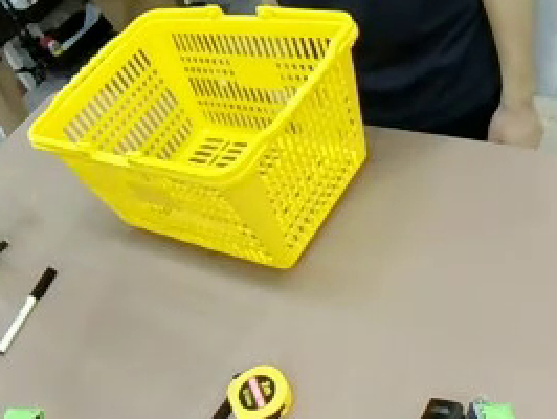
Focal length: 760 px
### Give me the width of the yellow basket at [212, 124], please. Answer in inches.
The yellow basket at [212, 124]: about 15.3in.

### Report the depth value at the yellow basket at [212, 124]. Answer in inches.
Maybe 41.7in.

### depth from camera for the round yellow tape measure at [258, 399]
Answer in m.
Around 0.704m.

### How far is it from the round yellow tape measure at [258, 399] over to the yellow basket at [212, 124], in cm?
About 46.2cm apart.

